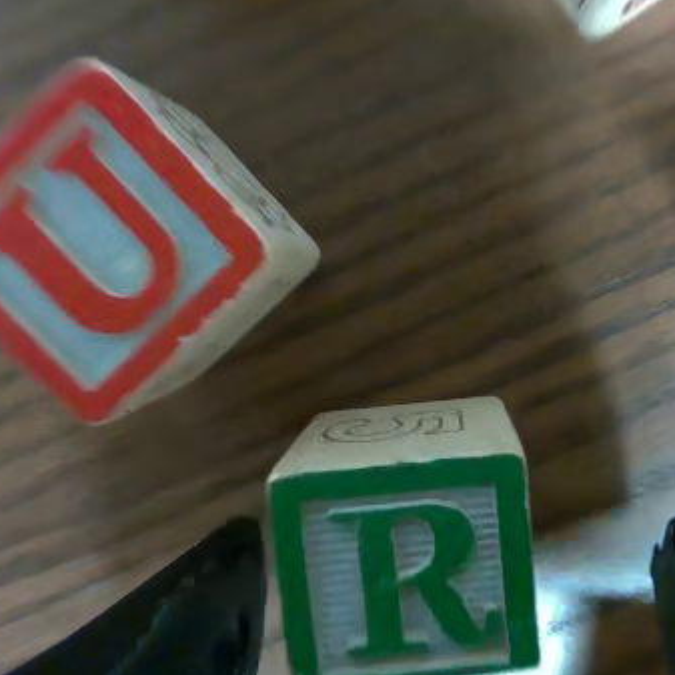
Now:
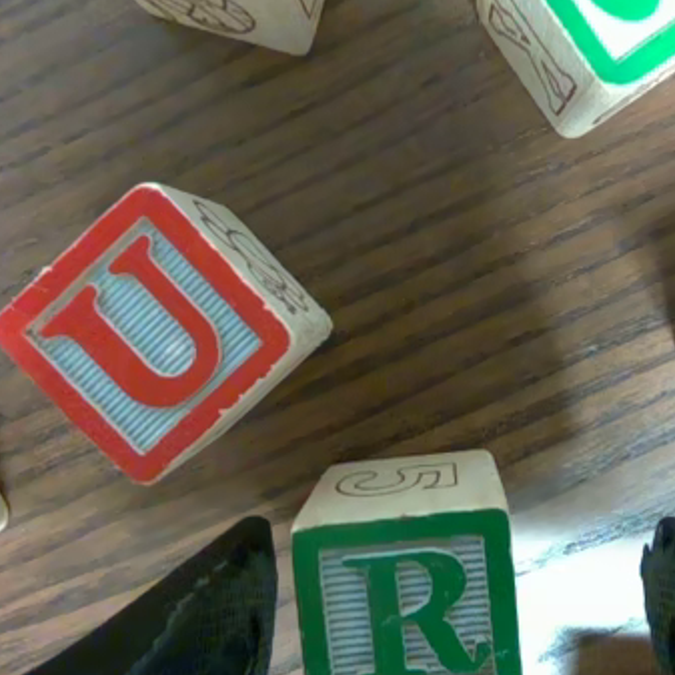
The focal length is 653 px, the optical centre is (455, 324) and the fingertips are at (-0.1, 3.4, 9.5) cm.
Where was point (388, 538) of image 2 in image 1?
[383, 488]
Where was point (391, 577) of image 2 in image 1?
[387, 535]
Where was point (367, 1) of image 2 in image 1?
out of view
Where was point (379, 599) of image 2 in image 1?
[373, 560]
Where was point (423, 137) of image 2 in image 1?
[424, 36]
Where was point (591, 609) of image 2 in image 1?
[613, 574]
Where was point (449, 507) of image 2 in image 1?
[455, 453]
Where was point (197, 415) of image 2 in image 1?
[154, 343]
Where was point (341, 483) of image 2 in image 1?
[329, 430]
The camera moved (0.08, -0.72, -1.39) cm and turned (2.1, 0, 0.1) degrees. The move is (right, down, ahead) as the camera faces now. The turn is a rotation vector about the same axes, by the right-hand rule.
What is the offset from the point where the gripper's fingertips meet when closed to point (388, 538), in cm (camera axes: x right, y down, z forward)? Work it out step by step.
In image 1: (383, 488)
Lens distortion: small
Without the rotation = (383, 488) rotated by (-2.1, 0, -0.1) degrees = (383, 514)
Disparity in y = 514 - 538 = -24 px
Pixels from centre = 514 - 324 = 190 px
Depth = (focal length * move down - pixels from centre * move ahead) / disparity = (653 * (-0.72) - 190 * (-1.39)) / (-24) = (-470.16 - (-264.1)) / (-24) = -206.06 / (-24) = 8.6 cm
Right of the camera = (x - centre x) * depth / focal length = (388 - 455) * 8.6 / 653 = -0.9 cm
Down from the camera = (y - centre y) * depth / focal length = (538 - 324) * 8.6 / 653 = 2.8 cm
From the fingertips = (right, down, depth) - fingertips = (-0.9, 2.8, 8.6) - (-0.1, 3.4, 9.5) = (-0.8, -0.6, -0.9) cm
Is that point where the fingertips would close? yes
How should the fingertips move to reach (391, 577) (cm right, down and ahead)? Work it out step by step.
In image 1: (387, 535)
Lens distortion: small
Without the rotation = (387, 535) rotated by (-2.1, 0, -0.1) degrees = (387, 562)
Disparity in y = 562 - 577 = -15 px
Pixels from centre = 562 - 324 = 238 px
Depth = (focal length * move down - pixels from centre * move ahead) / disparity = (653 * (-0.72) - 238 * (-1.39)) / (-15) = (-470.16 - (-330.82)) / (-15) = -139.34 / (-15) = 9.3 cm
Right of the camera = (x - centre x) * depth / focal length = (391 - 455) * 9.3 / 653 = -0.9 cm
Down from the camera = (y - centre y) * depth / focal length = (577 - 324) * 9.3 / 653 = 3.6 cm
From the fingertips = (right, down, depth) - fingertips = (-0.9, 3.6, 9.3) - (-0.1, 3.4, 9.5) = (-0.8, 0.2, -0.2) cm
Is that point where the fingertips would close? yes
